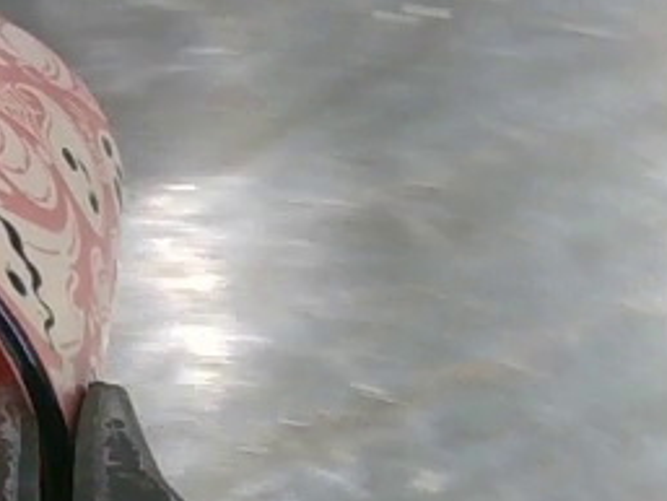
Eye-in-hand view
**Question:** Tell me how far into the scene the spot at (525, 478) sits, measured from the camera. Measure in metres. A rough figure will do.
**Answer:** 0.33m

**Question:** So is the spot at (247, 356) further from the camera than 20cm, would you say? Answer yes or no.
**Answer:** yes

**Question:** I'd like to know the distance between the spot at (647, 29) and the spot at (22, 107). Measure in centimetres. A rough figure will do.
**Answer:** 19cm

